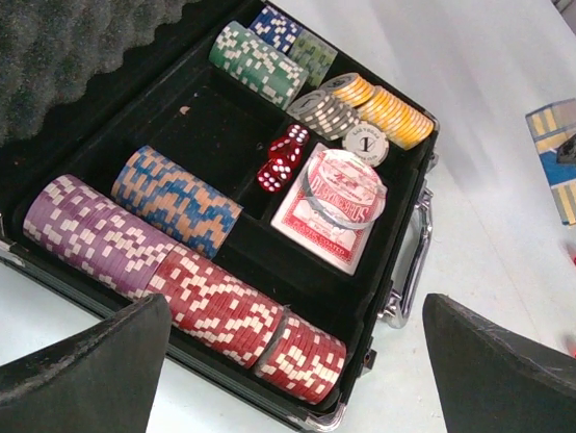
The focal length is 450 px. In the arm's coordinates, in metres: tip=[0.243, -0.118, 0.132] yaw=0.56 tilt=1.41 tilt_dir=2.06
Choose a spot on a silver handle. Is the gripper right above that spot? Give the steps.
Silver handle: at (395, 311)
Where the gripper would land: (222, 372)
Gap right in the picture ≈ 0.114 m
Gap up in the picture ≈ 0.051 m
Picture right, in the arm's axes = (cos(yaw), sin(yaw)) = (cos(0.56), sin(0.56)) = (0.847, 0.531)
Picture up, in the arm's axes = (-sin(yaw), cos(yaw)) = (-0.531, 0.847)
Move = gap right * picture right + gap up * picture up = 0.114 * (0.847, 0.531) + 0.051 * (-0.531, 0.847) = (0.069, 0.104) m
New position = tip + move = (0.243, -0.118) + (0.069, 0.104) = (0.312, -0.014) m
Distance to move = sqrt(0.069^2 + 0.104^2) = 0.125 m
Lined up (within 0.02 m)? 0.125 >= 0.02, so no
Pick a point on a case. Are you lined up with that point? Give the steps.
Case: at (116, 75)
Where the gripper would land: (222, 372)
Gap right in the picture ≈ -0.083 m
Gap up in the picture ≈ 0.170 m
Picture right, in the arm's axes = (cos(yaw), sin(yaw)) = (cos(0.56), sin(0.56)) = (0.847, 0.531)
Picture up, in the arm's axes = (-sin(yaw), cos(yaw)) = (-0.531, 0.847)
Move = gap right * picture right + gap up * picture up = -0.083 * (0.847, 0.531) + 0.170 * (-0.531, 0.847) = (-0.161, 0.100) m
New position = tip + move = (0.243, -0.118) + (-0.161, 0.100) = (0.082, -0.018) m
Distance to move = sqrt((-0.161)^2 + 0.100^2) = 0.190 m
Lined up (within 0.02 m)? 0.190 >= 0.02, so no
